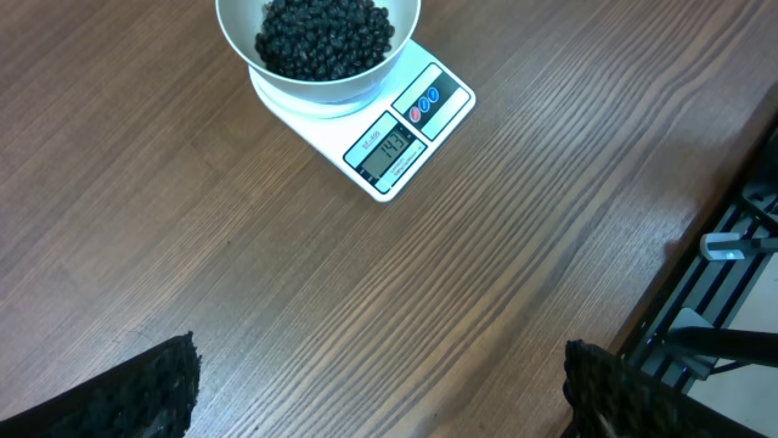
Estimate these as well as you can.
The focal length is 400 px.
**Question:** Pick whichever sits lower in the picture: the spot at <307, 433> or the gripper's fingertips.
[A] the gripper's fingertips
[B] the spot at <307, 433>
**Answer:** B

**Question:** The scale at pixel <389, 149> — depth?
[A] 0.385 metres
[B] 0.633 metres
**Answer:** A

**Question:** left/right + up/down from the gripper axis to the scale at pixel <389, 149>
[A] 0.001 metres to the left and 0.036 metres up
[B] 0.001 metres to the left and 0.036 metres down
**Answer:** B

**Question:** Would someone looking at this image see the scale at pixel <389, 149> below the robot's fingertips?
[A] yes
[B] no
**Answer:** B

